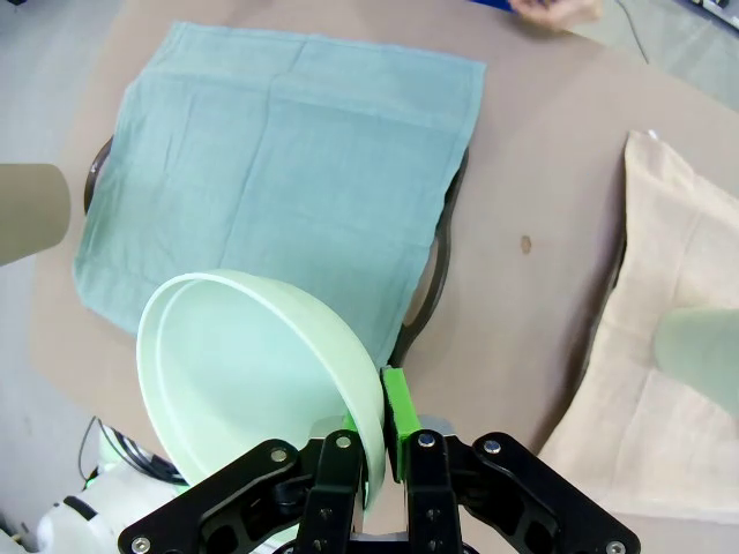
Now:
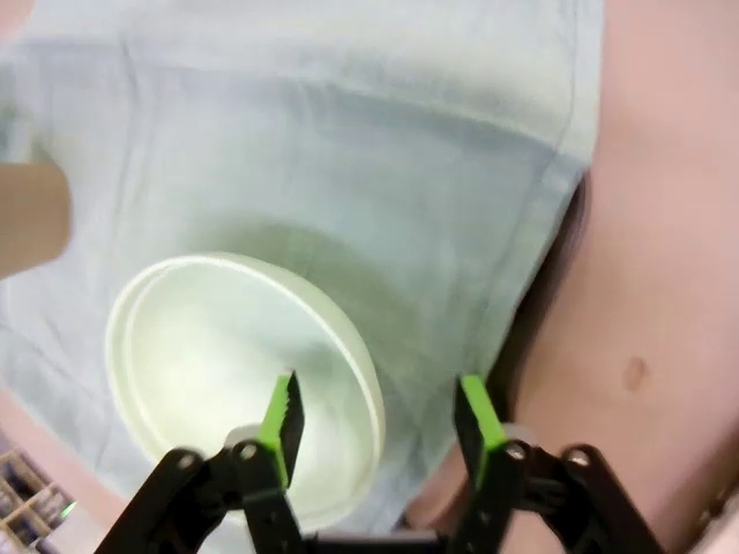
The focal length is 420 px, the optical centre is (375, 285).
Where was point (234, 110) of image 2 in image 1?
[337, 132]
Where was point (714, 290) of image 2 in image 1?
[555, 203]
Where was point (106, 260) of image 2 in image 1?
[240, 207]
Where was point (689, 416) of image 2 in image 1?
[560, 267]
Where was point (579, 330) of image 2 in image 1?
[494, 223]
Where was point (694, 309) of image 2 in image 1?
[547, 212]
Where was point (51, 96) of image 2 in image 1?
[196, 113]
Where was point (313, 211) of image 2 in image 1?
[375, 177]
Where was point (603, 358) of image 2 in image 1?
[507, 236]
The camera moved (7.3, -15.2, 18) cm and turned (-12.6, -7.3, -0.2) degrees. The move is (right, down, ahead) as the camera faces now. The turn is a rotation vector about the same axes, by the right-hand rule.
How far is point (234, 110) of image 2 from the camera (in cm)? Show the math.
Same point in image 1: (337, 132)
Lens distortion: too large to triangulate
Estimated depth ~ 16.7 cm
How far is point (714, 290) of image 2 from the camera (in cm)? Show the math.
Same point in image 1: (555, 203)
Lens distortion: too large to triangulate
Estimated depth ~ 13.2 cm
